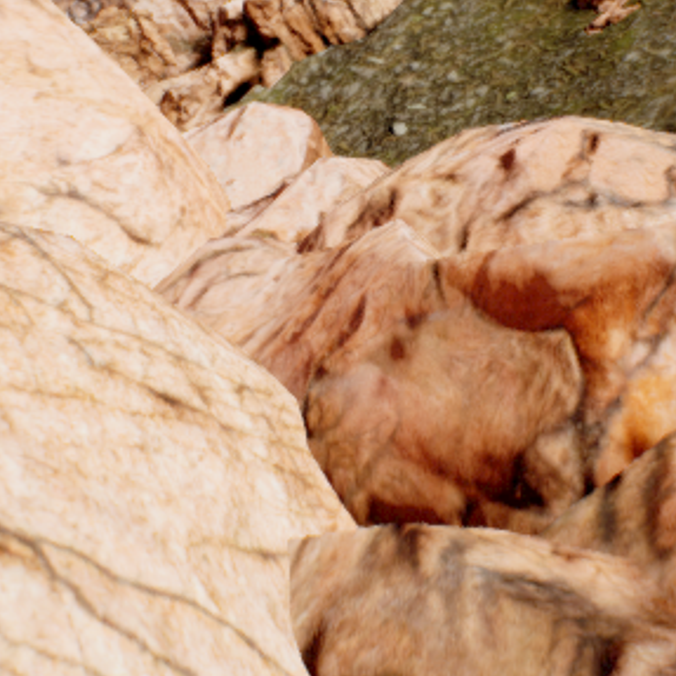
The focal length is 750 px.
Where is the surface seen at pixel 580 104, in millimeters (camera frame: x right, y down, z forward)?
(11540, -11053, 33610)

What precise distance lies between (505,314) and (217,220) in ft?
35.9

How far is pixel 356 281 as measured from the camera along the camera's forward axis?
35.5 ft

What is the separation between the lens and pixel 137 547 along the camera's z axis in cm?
627

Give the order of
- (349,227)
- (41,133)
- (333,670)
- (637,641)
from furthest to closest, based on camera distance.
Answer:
(41,133) → (349,227) → (333,670) → (637,641)

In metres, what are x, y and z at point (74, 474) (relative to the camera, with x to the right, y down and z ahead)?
(-2.03, 0.98, 6.40)

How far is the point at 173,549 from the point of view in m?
6.59

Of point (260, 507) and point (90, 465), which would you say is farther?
point (260, 507)

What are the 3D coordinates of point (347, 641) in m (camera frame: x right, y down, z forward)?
(0.11, 2.30, 6.59)

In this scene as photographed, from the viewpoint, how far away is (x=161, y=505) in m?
6.96

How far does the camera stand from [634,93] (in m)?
31.6

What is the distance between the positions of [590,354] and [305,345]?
438 cm

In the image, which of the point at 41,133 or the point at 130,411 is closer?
the point at 130,411

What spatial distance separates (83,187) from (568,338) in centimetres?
1066

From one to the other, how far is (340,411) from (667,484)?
3.97 m

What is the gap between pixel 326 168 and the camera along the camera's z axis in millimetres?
17484

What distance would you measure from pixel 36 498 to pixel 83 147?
11.2 meters

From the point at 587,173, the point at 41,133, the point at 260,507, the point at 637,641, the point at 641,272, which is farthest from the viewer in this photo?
the point at 41,133

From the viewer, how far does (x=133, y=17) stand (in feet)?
197

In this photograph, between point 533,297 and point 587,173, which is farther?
point 587,173

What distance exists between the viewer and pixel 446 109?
41094 millimetres

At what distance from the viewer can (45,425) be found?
6634 millimetres

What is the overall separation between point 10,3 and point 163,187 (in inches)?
239
